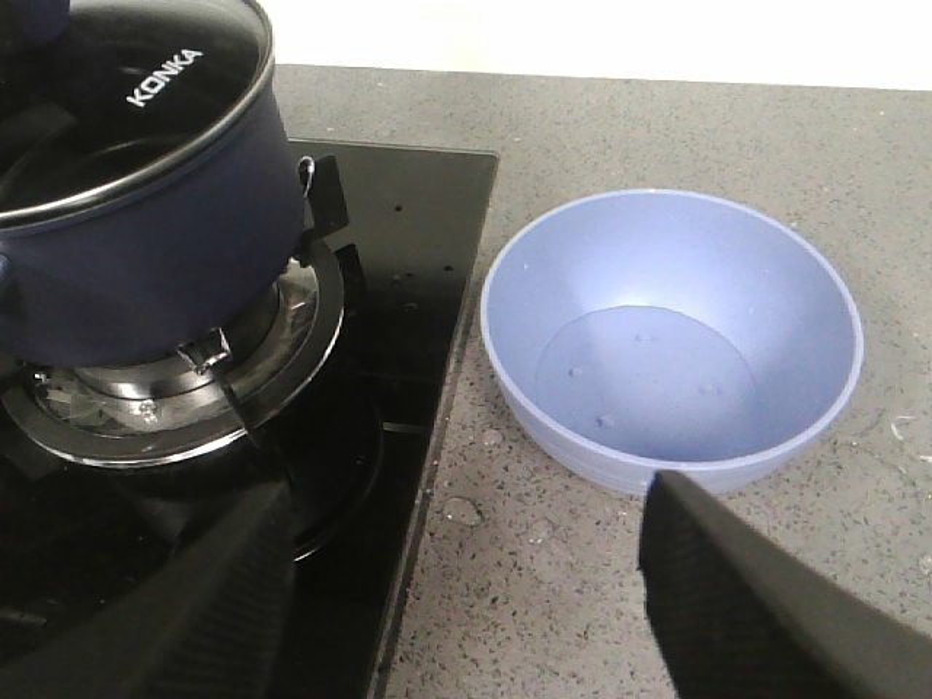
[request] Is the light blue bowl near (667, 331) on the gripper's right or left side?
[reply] Right, I think.
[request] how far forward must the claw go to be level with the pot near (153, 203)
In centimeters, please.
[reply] The pot near (153, 203): 15.1 centimeters.
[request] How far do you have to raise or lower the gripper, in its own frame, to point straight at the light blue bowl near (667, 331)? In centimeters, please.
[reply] It's 5.5 centimeters down in the gripper's frame.
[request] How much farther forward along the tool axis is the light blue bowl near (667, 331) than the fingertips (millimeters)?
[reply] 241 millimeters ahead.
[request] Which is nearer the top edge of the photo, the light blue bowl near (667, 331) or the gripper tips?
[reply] The light blue bowl near (667, 331) is nearer the top of the photo than the gripper tips.
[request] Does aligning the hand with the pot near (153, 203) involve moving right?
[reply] no
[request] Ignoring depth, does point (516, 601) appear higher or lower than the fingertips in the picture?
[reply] Point (516, 601) is lower in the picture.
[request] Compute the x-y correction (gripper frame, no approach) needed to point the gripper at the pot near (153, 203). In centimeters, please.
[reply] The gripper should go 10.8 centimeters left and 2.6 centimeters up.
